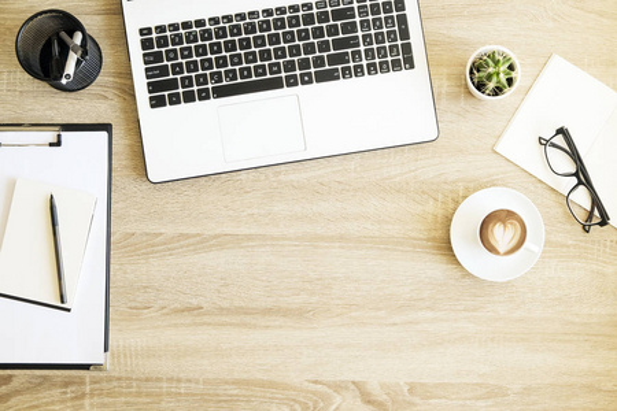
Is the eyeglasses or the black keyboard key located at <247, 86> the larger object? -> the eyeglasses
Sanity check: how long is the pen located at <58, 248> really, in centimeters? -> around 13.6 cm
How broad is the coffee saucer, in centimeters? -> around 11.8 cm
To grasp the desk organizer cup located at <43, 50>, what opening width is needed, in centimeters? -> around 8.9 cm
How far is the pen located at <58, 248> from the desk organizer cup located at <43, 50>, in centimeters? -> around 24.8 cm
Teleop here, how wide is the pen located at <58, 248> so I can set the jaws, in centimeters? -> around 0.9 cm
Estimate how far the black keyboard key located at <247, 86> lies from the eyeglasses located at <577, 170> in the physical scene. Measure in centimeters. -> around 42.9 cm
